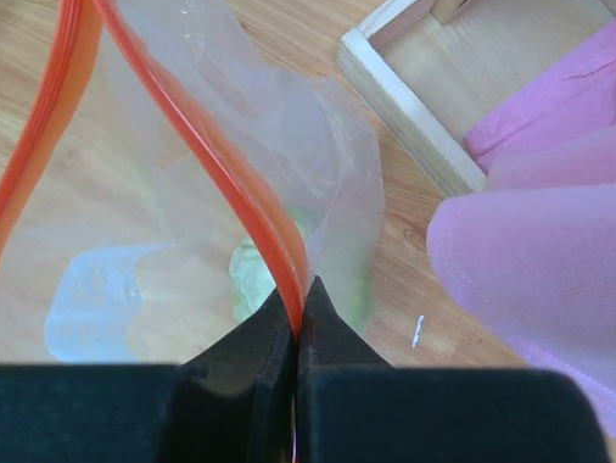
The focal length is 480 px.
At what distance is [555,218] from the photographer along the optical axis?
0.452 feet

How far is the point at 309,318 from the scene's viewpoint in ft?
0.342

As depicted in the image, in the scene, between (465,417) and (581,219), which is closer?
(465,417)

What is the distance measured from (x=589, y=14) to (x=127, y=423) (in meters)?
0.489

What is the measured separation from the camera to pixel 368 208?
37.3 cm

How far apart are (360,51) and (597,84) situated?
8.29 inches

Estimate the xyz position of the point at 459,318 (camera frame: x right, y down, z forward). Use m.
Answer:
(0.122, 0.070, 0.376)

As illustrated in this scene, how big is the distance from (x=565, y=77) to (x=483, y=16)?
86 mm

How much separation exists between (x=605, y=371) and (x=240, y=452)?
144mm

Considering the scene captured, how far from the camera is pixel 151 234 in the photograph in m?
0.374

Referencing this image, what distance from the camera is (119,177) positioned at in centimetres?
37.9

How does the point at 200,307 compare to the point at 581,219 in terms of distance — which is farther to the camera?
the point at 200,307

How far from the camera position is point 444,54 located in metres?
0.391

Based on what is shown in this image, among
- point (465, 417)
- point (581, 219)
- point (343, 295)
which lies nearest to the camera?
point (465, 417)

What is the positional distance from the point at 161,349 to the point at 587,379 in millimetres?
294

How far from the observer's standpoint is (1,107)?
38.2cm

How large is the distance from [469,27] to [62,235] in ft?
1.225

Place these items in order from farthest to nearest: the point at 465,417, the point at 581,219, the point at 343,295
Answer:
the point at 343,295
the point at 581,219
the point at 465,417

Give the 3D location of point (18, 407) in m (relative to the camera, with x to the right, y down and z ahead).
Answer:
(-0.019, 0.012, 0.032)

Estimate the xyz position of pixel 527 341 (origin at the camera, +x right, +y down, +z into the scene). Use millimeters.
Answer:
(81, 40, 171)

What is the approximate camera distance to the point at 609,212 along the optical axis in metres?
0.120

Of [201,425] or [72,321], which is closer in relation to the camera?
[201,425]

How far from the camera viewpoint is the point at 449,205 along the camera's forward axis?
20.6 centimetres
